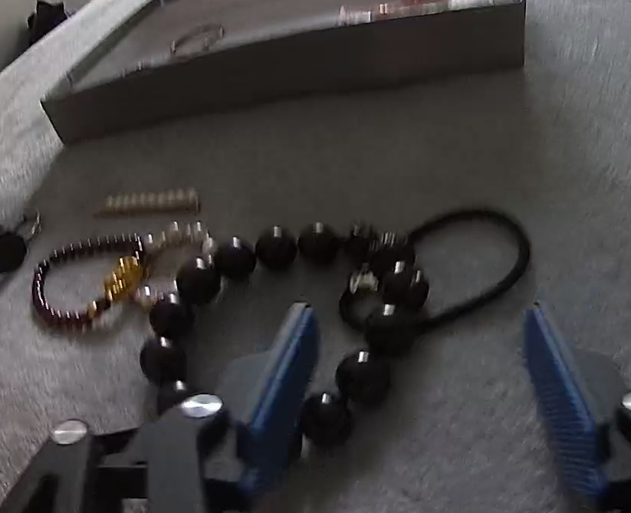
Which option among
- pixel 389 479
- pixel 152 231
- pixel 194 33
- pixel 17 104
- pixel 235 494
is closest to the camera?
pixel 235 494

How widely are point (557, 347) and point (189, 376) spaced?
10.5cm

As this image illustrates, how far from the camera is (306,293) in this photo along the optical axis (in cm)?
15.2

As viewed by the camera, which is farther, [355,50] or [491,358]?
[355,50]

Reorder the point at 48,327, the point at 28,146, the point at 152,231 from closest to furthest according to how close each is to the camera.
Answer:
the point at 48,327 < the point at 152,231 < the point at 28,146

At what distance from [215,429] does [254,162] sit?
0.478 feet

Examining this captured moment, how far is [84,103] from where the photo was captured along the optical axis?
9.90 inches

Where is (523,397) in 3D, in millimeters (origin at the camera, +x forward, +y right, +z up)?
(106, 50, -37)

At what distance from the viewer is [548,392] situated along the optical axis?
8.7cm

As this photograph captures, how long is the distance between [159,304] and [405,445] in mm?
84

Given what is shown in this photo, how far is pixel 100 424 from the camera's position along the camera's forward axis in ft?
0.42

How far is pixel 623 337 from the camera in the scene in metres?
0.10

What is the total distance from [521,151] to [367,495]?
0.13 meters

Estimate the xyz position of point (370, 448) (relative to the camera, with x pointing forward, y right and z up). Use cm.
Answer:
(11.2, 1.2, -4.8)

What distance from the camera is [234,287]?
16.1 centimetres

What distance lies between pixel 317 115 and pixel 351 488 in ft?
0.54

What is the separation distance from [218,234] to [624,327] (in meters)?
0.14

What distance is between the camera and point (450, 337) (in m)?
0.12

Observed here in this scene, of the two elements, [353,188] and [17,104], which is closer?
[353,188]

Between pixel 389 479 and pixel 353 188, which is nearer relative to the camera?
pixel 389 479

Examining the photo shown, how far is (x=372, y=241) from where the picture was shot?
15.0cm

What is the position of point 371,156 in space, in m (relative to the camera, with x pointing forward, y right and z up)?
(0.185, 0.022, 0.040)

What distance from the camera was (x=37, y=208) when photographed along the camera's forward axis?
0.794 feet
